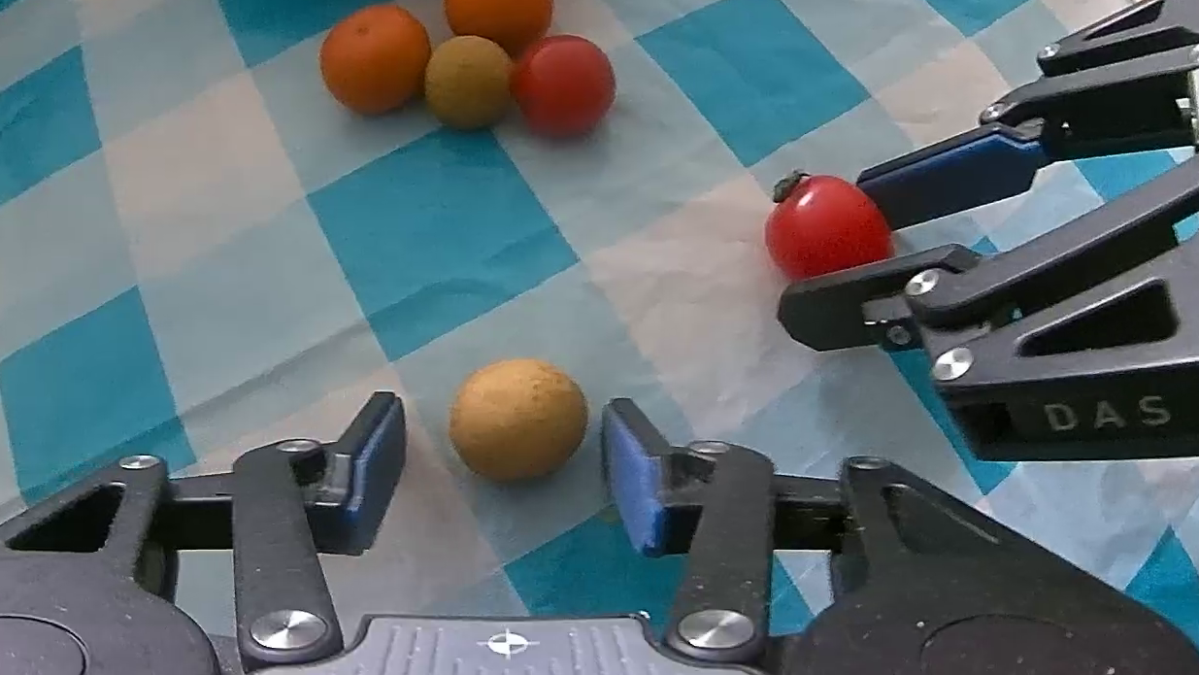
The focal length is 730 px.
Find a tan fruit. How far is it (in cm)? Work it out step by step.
Location: (519, 420)
Edge pixels: (449, 421), (588, 421)
Apparent size = 588 − 449 = 139 px
Physical size ≈ 3.0 cm
Depth = focal length × physical size ÷ apparent size = 730 × 3.0 ÷ 139 = 15.8 cm
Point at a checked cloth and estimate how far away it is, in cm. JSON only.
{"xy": [432, 214], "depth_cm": 19.8}
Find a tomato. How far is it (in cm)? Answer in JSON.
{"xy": [827, 228], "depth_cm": 16.2}
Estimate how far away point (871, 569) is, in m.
0.066
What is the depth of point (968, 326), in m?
0.111
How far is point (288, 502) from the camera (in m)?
0.092
